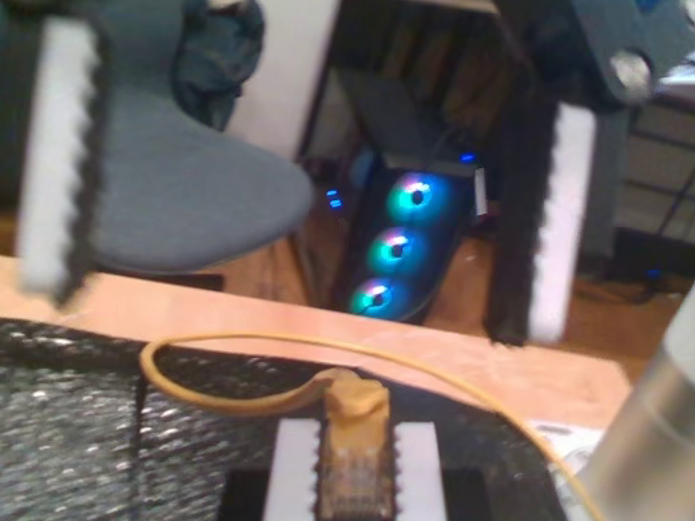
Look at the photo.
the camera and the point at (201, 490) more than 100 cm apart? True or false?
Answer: False
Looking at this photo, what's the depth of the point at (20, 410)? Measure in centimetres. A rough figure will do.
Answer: 44 cm
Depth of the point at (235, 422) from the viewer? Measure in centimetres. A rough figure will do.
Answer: 47 cm
